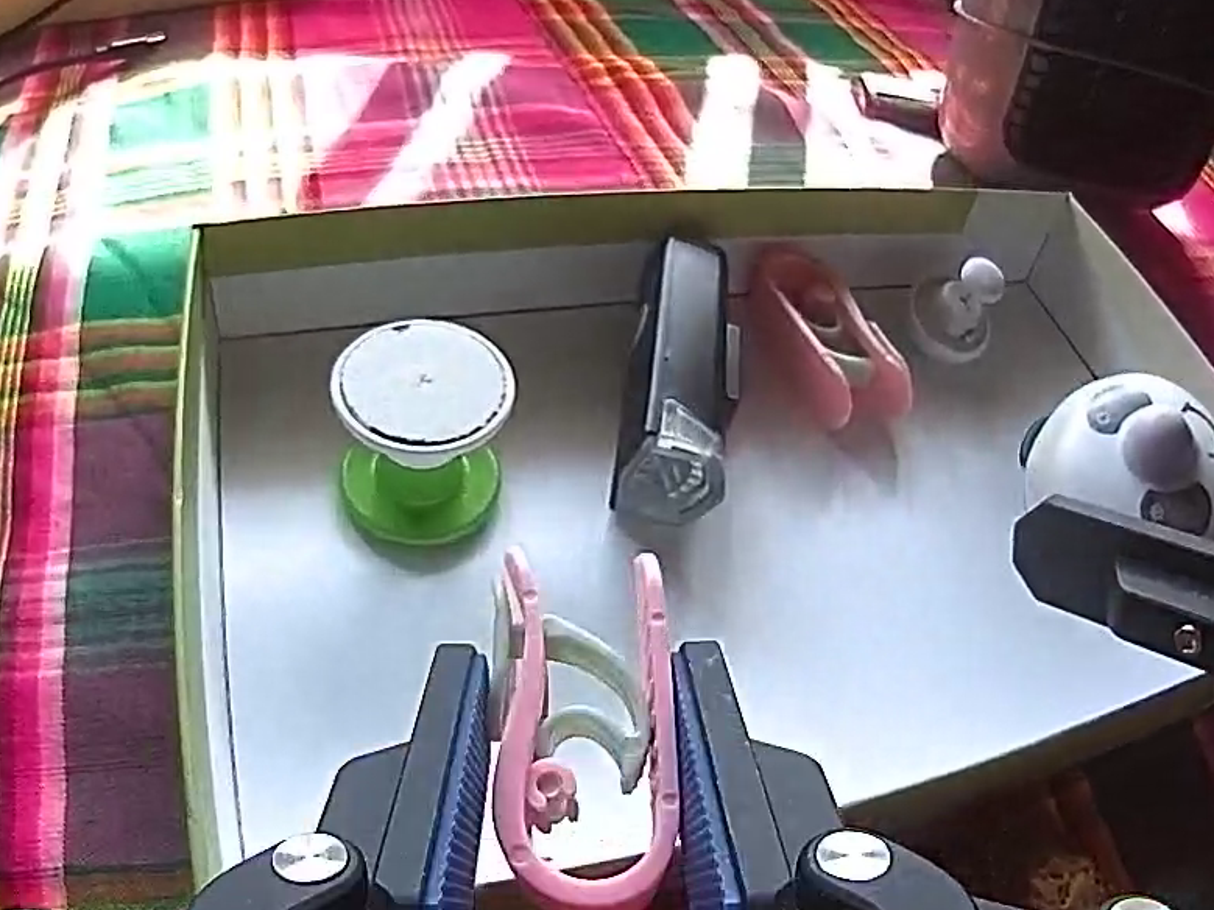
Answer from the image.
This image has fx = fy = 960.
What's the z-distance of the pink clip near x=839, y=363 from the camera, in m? 0.219
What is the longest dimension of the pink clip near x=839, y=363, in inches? 2.0
